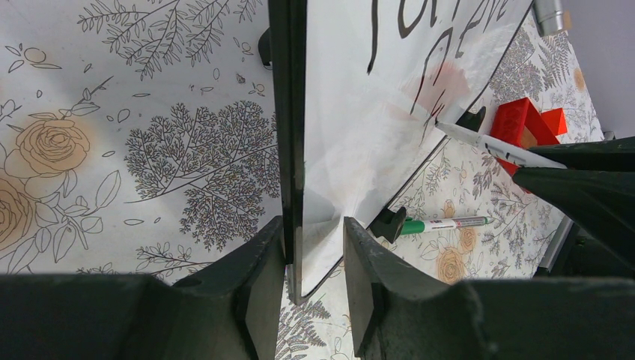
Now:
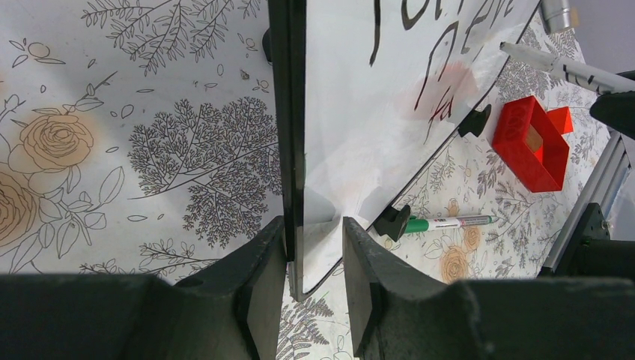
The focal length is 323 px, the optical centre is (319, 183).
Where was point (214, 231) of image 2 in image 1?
[211, 234]
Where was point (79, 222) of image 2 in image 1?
[76, 226]
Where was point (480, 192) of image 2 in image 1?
[475, 193]
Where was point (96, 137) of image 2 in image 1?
[92, 141]
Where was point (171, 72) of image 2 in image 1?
[167, 76]
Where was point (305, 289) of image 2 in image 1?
[303, 293]
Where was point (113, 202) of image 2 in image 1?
[110, 206]
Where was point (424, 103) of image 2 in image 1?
[420, 105]
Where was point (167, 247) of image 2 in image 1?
[164, 250]
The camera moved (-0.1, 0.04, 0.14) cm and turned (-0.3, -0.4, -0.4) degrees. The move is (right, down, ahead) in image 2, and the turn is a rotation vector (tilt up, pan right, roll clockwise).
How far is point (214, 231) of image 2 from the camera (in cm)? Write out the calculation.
Match in image 1: (211, 234)
Lens distortion: small
Corrected for the turn = (211, 234) rotated by (0.3, 0.4, 0.4) degrees = (213, 231)
Parallax in x = 213 - 214 = -1 px, too small to triangulate
Depth by eye ≈ 18.8 cm
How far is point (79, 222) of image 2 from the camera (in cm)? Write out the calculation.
Match in image 1: (76, 226)
Lens distortion: small
Corrected for the turn = (76, 226) rotated by (0.3, 0.4, 0.4) degrees = (79, 222)
Parallax in x = 79 - 79 = 0 px, too small to triangulate
Depth by eye ≈ 15.4 cm
